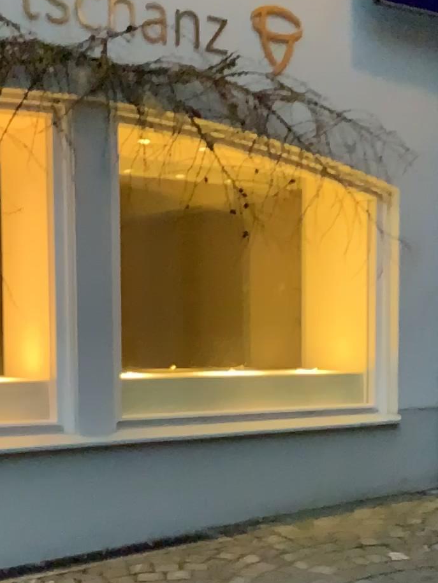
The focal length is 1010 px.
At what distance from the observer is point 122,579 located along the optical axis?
143 inches

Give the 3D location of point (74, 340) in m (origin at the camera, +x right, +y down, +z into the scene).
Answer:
(-0.59, 0.20, 4.15)

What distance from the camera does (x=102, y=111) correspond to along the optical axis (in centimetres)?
421

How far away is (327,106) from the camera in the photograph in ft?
15.7

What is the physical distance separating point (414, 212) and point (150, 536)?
2.05 metres

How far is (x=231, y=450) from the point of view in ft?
14.7

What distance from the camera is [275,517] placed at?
447 centimetres

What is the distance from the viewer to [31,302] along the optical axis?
422 centimetres

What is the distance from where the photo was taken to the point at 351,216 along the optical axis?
15.8 feet

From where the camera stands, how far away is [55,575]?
369cm

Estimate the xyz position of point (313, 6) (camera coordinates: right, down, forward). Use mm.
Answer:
(440, -1312, 4812)

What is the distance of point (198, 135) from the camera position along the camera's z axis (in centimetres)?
428

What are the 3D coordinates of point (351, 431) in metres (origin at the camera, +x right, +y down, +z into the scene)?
(0.64, 0.67, 4.82)
